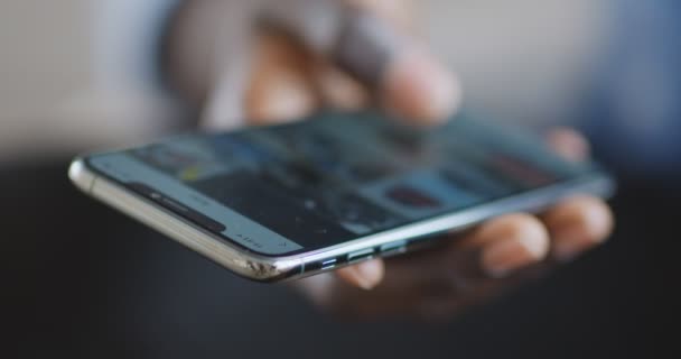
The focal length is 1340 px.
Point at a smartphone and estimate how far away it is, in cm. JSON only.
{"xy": [329, 189], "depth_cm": 36.1}
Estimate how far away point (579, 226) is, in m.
0.394
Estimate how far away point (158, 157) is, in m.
0.352
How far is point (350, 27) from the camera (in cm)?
45.7
